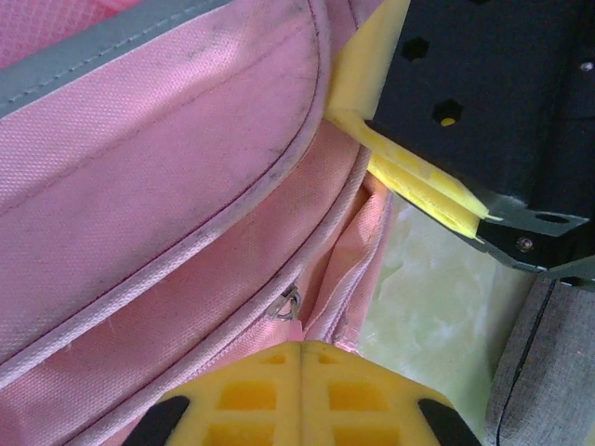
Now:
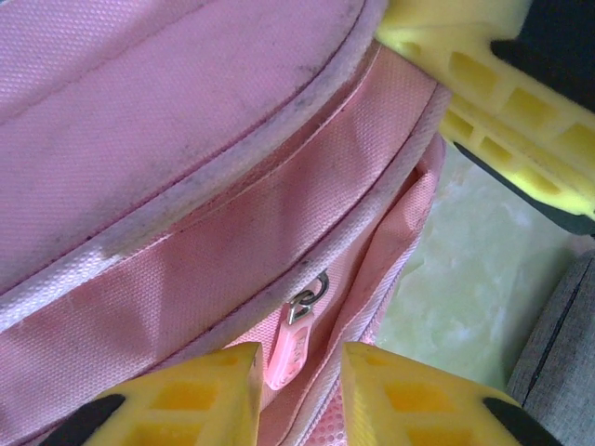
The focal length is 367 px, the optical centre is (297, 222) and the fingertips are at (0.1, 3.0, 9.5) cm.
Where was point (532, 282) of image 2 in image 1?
[511, 279]
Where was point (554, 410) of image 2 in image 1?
[538, 401]
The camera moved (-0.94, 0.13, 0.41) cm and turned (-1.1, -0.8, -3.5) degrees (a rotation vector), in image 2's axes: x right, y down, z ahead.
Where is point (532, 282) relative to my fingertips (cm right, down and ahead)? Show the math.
Match in image 1: (511, 279)
Lens distortion: small
With the camera's turn undone = (511, 279) rotated by (1.1, 0.8, 3.5) degrees = (514, 285)
Parallax in x = 514 - 532 = -18 px
Pixels from centre = 514 - 297 = 217 px
Depth = (focal length × move right - pixels from centre × move ahead) / parallax = (367 × (-0.94) - 217 × 0.41) / (-18) = (-344.98 - 88.97) / (-18) = -433.95 / (-18) = 24.1 cm
Right of the camera ≈ 15.6 cm
Down from the camera ≈ 3.9 cm
Offset = (right, down, depth) - fingertips = (15.6, 3.9, 24.1) - (0.1, 3.0, 9.5) = (15.5, 0.9, 14.6) cm
Between the fingers? no
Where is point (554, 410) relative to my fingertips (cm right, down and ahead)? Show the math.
Match in image 1: (538, 401)
Lens distortion: small
With the camera's turn undone = (538, 401) rotated by (1.1, 0.8, 3.5) degrees = (532, 408)
Parallax in x = 532 - 554 = -22 px
Pixels from centre = 532 - 297 = 235 px
Depth = (focal length × move right - pixels from centre × move ahead) / parallax = (367 × (-0.94) - 235 × 0.41) / (-22) = (-344.98 - 96.35) / (-22) = -441.33 / (-22) = 20.1 cm
Right of the camera ≈ 14.3 cm
Down from the camera ≈ 10.5 cm
Offset = (right, down, depth) - fingertips = (14.3, 10.5, 20.1) - (0.1, 3.0, 9.5) = (14.2, 7.5, 10.6) cm
Between the fingers? no
